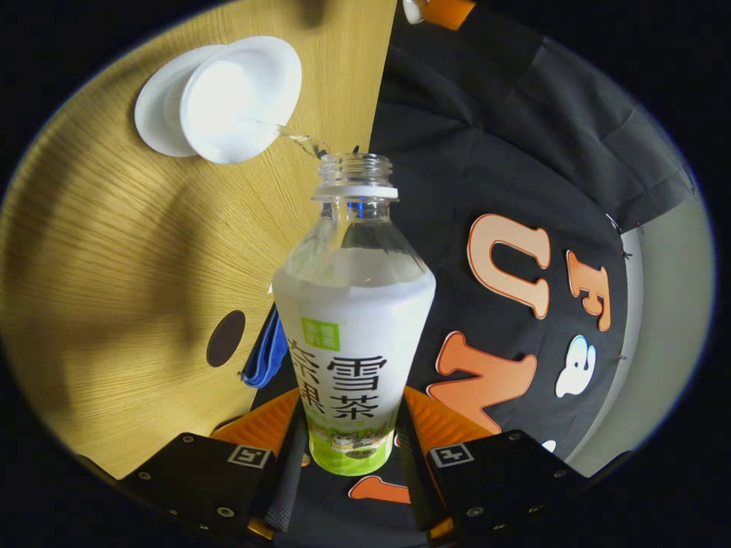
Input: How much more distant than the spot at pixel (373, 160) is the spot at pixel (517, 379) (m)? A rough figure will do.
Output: 0.42 m behind.
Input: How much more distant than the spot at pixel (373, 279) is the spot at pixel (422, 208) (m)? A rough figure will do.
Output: 0.53 m behind.
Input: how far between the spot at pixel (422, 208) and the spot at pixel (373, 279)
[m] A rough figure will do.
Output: roughly 0.59 m
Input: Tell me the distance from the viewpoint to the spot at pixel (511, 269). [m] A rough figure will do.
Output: It's 0.58 m away.
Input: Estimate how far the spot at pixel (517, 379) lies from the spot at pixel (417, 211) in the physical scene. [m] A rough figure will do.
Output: About 0.57 m apart.
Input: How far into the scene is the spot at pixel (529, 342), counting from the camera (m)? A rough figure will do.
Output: Roughly 0.53 m from the viewpoint.
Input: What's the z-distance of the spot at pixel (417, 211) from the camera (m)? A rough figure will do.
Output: The camera is 0.61 m from the spot at pixel (417, 211).
